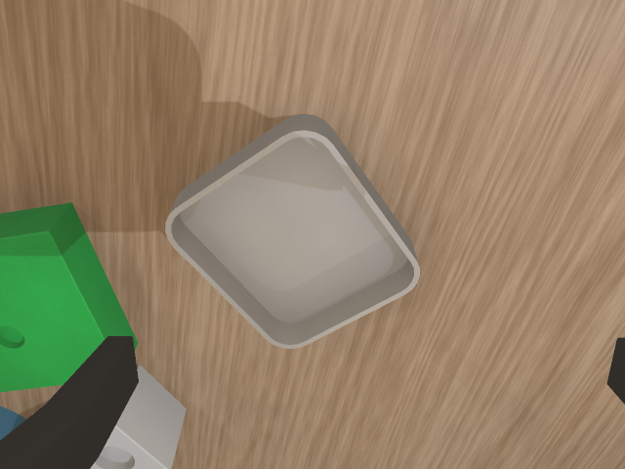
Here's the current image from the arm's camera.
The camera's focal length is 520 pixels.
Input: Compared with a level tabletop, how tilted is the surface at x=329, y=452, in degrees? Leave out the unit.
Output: 0
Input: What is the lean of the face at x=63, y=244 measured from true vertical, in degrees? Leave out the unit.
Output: 0
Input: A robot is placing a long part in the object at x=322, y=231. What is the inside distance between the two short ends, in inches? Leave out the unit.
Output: 3
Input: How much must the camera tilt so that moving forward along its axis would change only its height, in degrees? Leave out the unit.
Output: 32
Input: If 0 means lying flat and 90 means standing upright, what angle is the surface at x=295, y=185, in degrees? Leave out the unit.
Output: 0
